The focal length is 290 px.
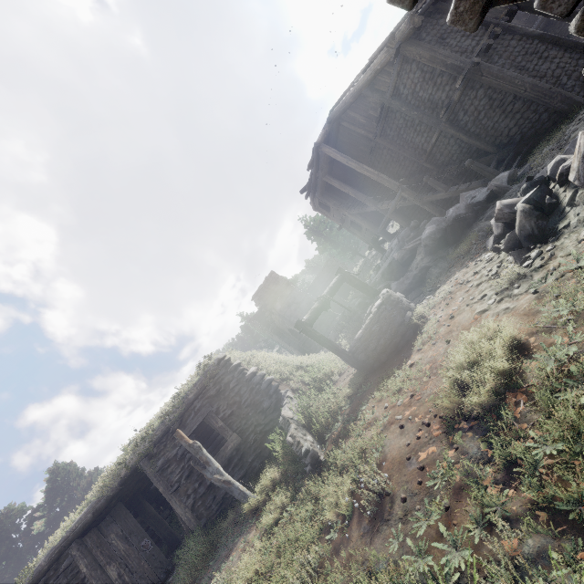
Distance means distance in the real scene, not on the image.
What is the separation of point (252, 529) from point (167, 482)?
368 cm

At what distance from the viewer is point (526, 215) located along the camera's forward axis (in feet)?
15.4

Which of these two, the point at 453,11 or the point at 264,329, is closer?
the point at 453,11

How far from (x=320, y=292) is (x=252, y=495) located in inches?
1141

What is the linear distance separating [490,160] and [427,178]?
108 inches

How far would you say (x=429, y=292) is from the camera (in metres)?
7.09

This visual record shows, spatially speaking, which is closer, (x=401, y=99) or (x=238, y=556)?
(x=238, y=556)

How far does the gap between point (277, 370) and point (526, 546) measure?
7613mm

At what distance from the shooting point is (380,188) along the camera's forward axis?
19188 mm

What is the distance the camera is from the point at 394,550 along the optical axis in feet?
8.09

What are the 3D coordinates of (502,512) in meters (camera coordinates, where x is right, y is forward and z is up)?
(1.48, 2.06, -1.55)

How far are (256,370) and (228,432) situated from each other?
69.0 inches

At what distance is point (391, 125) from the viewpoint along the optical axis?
50.7 ft

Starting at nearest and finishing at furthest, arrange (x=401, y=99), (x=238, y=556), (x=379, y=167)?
(x=238, y=556) → (x=401, y=99) → (x=379, y=167)

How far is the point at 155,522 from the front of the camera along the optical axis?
977cm

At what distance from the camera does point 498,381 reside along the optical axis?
278 cm

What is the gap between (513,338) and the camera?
315cm

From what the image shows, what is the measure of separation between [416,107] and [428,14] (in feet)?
10.9

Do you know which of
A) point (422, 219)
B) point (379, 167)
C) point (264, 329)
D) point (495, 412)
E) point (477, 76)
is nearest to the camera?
point (495, 412)

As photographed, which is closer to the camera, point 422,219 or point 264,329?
point 422,219

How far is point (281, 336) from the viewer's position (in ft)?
104

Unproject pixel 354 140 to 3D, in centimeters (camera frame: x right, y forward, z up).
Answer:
(381, 1780, 920)

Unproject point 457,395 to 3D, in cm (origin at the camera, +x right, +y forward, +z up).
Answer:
(182, 321, -114)
